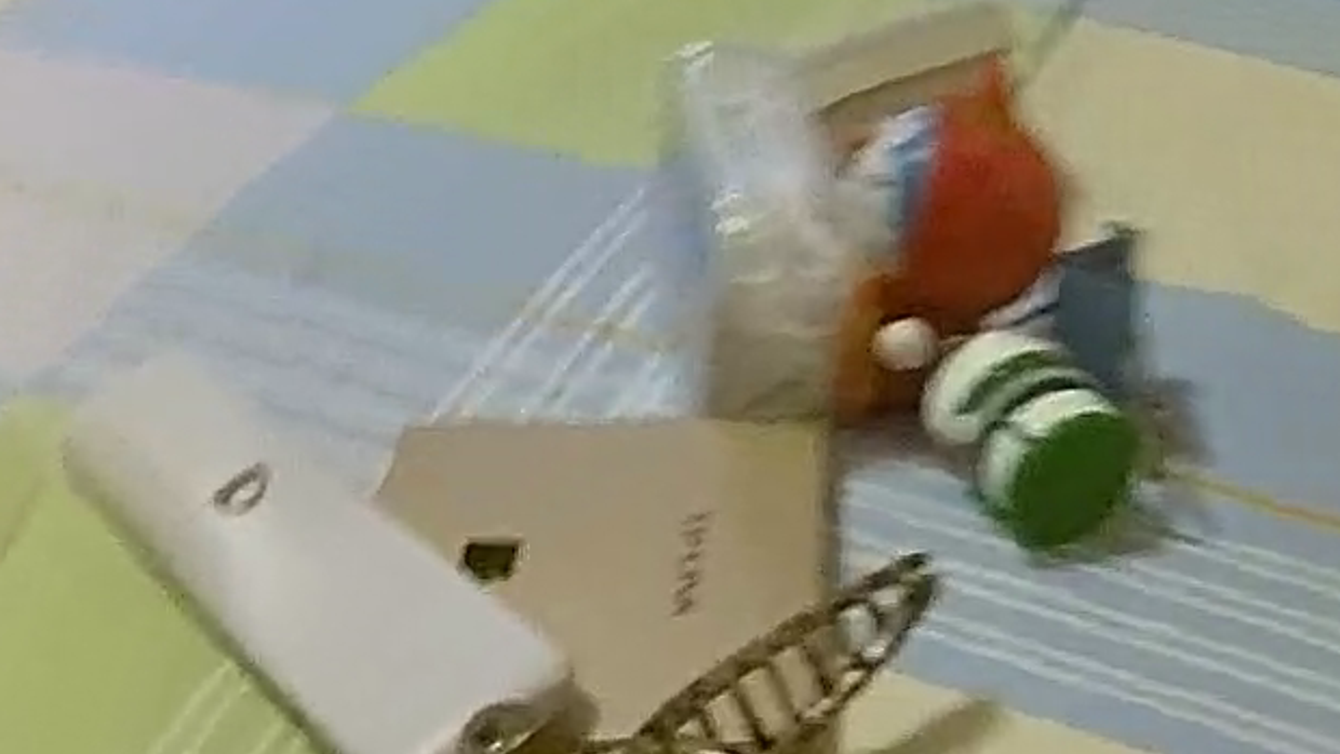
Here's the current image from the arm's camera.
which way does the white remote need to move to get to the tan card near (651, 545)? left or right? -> Right.
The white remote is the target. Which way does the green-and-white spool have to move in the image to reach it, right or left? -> Left.
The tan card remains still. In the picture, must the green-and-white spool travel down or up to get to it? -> Down.
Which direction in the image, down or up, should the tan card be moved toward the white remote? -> Down.
